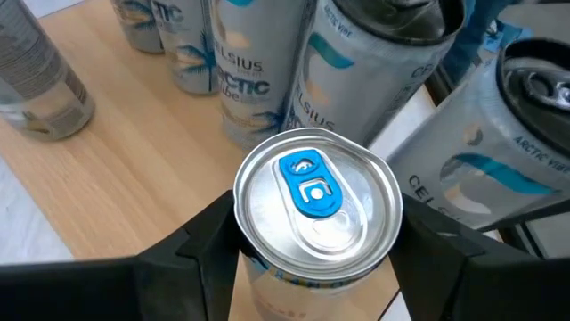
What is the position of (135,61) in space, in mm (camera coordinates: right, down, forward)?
(-142, -94, 275)

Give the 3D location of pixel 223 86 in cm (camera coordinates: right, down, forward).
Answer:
(-3.9, -4.7, 18.9)

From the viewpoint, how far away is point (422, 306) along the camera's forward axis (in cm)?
7.7

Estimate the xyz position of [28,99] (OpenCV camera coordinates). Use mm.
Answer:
(-167, -39, 186)

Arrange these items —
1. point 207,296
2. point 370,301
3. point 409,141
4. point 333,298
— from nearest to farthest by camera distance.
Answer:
point 207,296
point 333,298
point 409,141
point 370,301

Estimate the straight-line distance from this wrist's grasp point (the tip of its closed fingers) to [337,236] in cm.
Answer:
2.7

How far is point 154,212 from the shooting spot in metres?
0.213

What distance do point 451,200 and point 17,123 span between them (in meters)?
0.279

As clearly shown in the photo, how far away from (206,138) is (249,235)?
0.581ft

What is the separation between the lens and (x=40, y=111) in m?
0.197

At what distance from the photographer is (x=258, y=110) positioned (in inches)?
7.56

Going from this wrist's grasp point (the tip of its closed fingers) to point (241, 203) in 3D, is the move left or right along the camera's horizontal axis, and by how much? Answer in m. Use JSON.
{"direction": "left", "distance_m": 0.023}

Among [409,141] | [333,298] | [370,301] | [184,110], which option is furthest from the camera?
[184,110]

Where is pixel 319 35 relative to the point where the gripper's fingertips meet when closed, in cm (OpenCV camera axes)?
(0.4, -6.9, 0.8)

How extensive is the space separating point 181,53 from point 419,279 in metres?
0.216

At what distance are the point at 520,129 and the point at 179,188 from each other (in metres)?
0.208

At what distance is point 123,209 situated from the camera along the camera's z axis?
8.32 inches

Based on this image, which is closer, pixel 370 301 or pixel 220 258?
pixel 220 258

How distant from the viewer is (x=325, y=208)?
8.7cm

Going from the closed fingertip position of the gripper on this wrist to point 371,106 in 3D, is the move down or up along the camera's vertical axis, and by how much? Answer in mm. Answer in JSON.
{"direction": "up", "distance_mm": 42}

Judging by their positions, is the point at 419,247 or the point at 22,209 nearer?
the point at 419,247

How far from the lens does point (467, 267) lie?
0.198 ft

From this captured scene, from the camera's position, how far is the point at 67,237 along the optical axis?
0.199m

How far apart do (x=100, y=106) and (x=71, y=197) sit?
82 mm

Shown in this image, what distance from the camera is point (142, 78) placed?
26.6 centimetres
